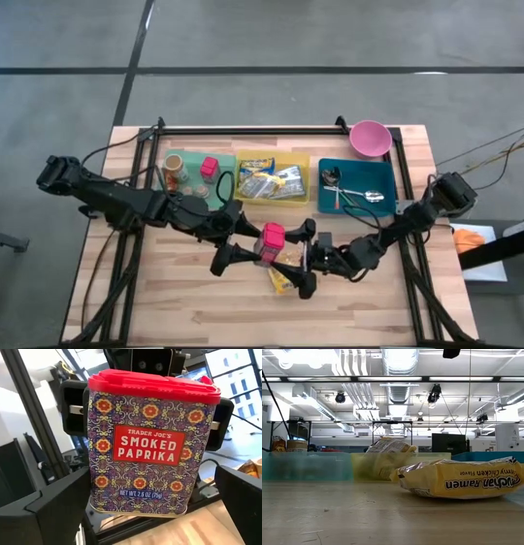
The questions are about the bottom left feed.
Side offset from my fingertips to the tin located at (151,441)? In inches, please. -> 0.2 to the left
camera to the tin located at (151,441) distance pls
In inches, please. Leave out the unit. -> 3.4
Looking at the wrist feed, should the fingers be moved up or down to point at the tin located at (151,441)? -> up
